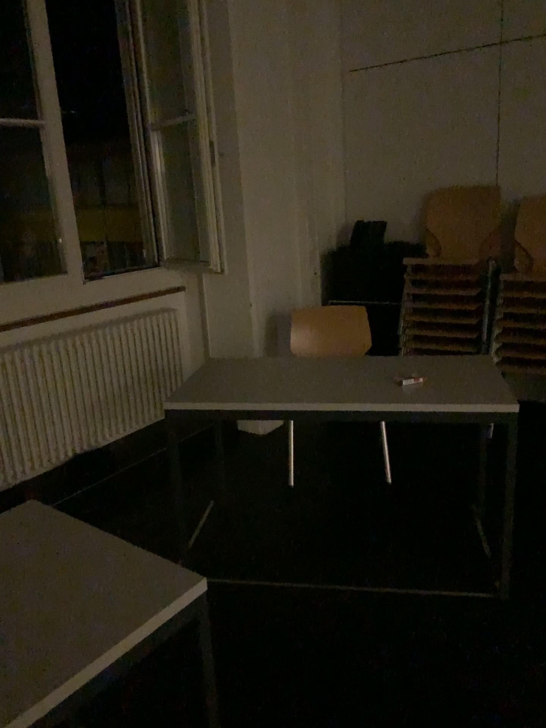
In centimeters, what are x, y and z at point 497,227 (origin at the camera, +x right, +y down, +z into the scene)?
(135, -77, 360)

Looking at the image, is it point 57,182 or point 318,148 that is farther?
point 318,148

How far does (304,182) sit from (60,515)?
299cm

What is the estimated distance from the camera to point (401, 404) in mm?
1990

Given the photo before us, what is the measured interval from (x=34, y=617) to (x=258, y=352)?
271 cm

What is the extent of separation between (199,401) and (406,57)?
2747 mm

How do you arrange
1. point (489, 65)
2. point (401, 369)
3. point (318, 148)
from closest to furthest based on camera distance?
point (401, 369)
point (489, 65)
point (318, 148)

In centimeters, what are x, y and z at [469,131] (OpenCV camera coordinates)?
(117, -133, 357)

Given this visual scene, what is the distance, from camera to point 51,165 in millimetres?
2951

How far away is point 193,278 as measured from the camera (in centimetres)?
366

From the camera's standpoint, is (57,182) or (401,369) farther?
(57,182)

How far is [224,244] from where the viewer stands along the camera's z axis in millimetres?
3328

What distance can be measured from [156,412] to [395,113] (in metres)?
2.37

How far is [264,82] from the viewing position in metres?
3.43

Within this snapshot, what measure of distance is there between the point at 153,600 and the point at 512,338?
2.63 meters

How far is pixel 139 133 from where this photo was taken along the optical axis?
340 cm

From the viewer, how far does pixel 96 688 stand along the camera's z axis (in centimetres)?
98

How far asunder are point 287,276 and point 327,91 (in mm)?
1242

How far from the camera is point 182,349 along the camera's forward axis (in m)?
3.69

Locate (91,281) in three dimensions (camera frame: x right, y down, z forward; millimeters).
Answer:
(-974, -401, 3252)

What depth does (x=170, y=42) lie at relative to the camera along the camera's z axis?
3.16 m

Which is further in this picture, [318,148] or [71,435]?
[318,148]

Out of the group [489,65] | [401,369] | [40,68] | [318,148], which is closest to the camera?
[401,369]
